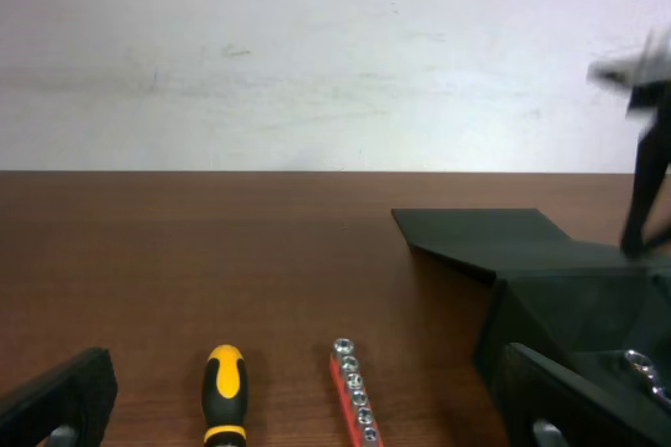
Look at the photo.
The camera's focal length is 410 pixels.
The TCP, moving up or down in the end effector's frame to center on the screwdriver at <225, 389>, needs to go 5 inches down.
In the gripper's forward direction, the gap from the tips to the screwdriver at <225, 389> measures 4 inches.
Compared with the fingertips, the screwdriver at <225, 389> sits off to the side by 2 inches left.
